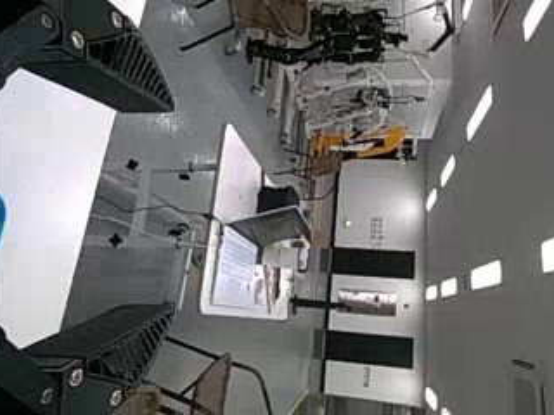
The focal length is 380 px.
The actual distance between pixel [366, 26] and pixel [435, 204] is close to 606.7 centimeters.
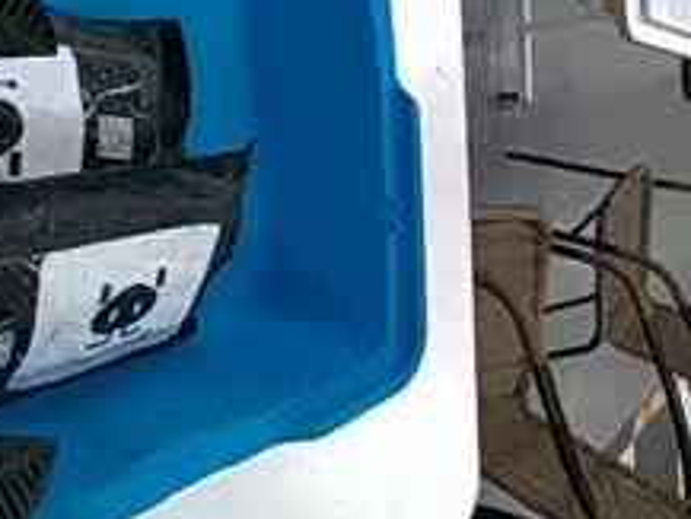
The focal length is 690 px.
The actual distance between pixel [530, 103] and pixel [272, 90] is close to 218.7 centimeters.
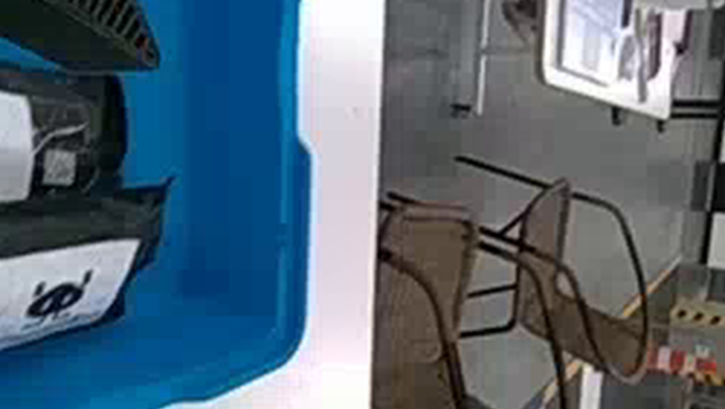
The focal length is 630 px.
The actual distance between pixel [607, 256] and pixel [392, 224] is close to 390.6 centimeters.
